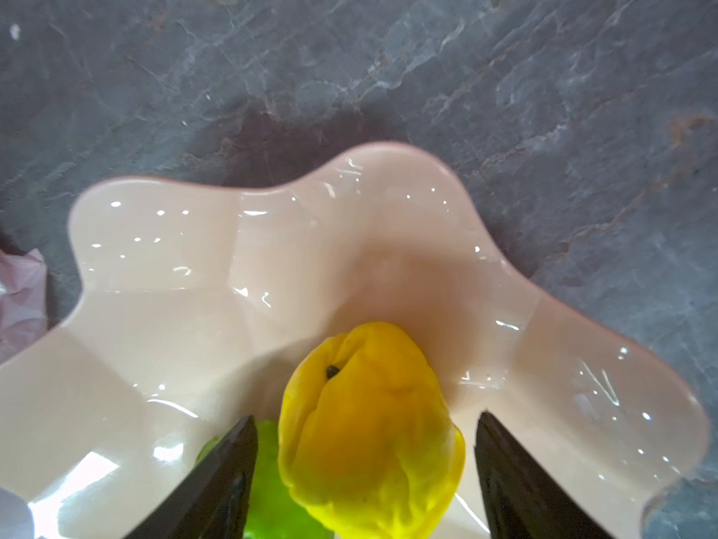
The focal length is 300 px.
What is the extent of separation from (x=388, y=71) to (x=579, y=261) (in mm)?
124

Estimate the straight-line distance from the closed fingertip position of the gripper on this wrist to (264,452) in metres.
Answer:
0.046

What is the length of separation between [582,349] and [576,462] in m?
0.044

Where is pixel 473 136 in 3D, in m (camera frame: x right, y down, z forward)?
(0.055, -0.059, 0.143)

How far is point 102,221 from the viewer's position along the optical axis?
0.327 feet

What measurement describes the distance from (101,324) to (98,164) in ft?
0.318

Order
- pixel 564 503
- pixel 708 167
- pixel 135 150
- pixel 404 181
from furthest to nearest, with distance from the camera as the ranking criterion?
pixel 135 150, pixel 708 167, pixel 404 181, pixel 564 503

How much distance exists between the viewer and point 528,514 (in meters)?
0.068

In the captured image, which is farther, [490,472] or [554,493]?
[490,472]

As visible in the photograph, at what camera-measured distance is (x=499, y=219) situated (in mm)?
144

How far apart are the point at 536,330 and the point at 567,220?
0.071 metres

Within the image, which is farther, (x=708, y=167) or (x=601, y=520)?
(x=708, y=167)

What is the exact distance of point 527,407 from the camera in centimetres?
11.4

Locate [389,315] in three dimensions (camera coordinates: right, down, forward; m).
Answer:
(0.013, 0.018, 0.126)

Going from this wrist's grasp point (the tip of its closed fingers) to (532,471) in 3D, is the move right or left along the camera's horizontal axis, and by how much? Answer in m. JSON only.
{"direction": "right", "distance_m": 0.040}

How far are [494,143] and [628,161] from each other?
2.34 inches

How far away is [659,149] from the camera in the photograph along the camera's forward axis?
13.3cm

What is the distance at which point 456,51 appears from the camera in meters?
0.140

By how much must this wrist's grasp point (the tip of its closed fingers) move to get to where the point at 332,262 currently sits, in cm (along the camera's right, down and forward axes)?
(-1.0, -5.1, 2.3)

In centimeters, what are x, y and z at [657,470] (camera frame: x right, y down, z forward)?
(8.6, 5.4, 8.7)

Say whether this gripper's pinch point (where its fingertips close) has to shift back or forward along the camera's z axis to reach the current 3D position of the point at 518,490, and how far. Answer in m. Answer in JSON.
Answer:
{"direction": "back", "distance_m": 0.024}

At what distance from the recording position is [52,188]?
172 mm

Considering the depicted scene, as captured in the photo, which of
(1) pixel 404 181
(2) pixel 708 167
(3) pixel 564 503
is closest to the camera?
(3) pixel 564 503

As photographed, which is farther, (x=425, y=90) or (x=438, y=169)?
(x=425, y=90)

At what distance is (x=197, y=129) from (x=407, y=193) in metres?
0.131

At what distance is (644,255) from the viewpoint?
0.138 metres

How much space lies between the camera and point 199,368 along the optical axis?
0.482 ft
